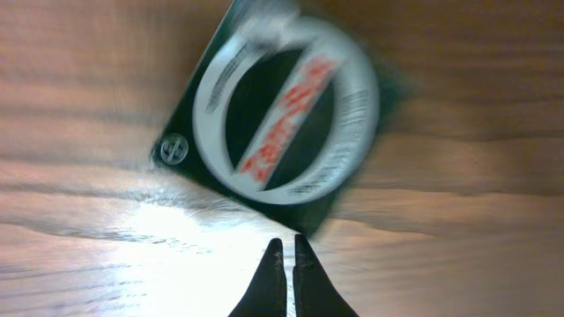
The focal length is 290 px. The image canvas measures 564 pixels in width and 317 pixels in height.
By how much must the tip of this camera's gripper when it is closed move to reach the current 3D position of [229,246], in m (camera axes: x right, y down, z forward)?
(-0.021, 0.003, 0.026)

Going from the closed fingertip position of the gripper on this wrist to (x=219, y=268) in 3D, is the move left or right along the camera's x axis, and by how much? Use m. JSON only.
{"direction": "left", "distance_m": 0.025}

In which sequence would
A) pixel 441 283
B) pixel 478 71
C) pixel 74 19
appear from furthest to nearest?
pixel 441 283, pixel 478 71, pixel 74 19

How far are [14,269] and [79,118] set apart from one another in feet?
0.214

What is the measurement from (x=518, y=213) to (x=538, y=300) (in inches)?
2.23

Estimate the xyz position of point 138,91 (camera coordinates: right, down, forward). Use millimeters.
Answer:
(-51, -24, 103)

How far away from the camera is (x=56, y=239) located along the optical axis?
0.360 feet

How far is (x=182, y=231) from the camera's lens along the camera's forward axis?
0.117m

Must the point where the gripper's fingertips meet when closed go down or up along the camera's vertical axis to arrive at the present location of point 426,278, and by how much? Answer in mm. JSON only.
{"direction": "down", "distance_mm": 25}

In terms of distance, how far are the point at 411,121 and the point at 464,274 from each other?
86mm

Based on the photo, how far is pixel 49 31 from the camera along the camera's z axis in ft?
0.311

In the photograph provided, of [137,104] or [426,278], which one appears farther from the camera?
[426,278]

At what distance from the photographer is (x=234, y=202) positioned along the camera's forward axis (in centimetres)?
11.8

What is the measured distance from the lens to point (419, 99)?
0.120 metres

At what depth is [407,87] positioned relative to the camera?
0.118 meters

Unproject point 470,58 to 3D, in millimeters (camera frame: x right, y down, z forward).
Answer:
(81, -42, 120)

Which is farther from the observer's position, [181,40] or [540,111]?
[540,111]

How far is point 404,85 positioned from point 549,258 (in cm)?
12.7

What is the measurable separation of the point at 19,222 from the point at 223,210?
75mm

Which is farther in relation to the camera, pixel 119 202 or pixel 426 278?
pixel 426 278

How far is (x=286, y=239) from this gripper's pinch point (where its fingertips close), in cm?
3.0

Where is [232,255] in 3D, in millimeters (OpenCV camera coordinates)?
(-20, 42, 122)

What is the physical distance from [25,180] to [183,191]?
56 mm

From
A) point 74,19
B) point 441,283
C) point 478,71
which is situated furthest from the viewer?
point 441,283

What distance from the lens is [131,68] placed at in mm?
101

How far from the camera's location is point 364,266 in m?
0.133

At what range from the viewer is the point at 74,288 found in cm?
11.5
